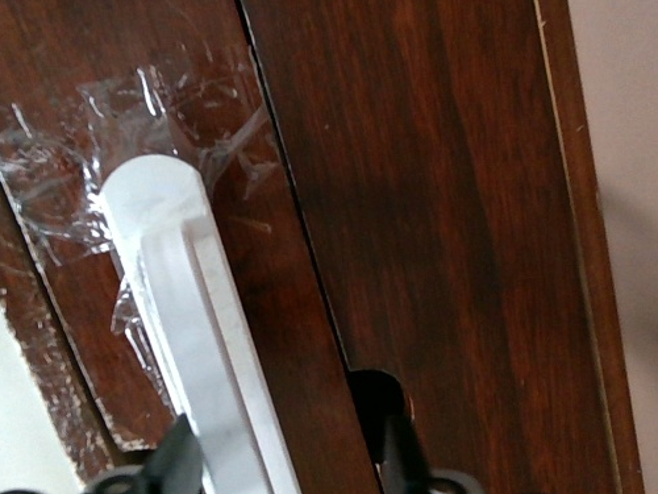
<question>What's the distance from my viewpoint to the spot at column 116, row 415? Reply in plain English.</question>
<answer>As far as I can tell, the spot at column 116, row 415 is 17.0 cm from the camera.</answer>
<question>Are the camera and the spot at column 358, row 362 more than 12 cm apart? Write 1 for yes and 0 for no.</question>
<answer>1</answer>
<question>How far does the camera sit from the spot at column 99, row 166? Reply in plain English.</question>
<answer>In this image, the depth of the spot at column 99, row 166 is roughly 15.4 cm.</answer>
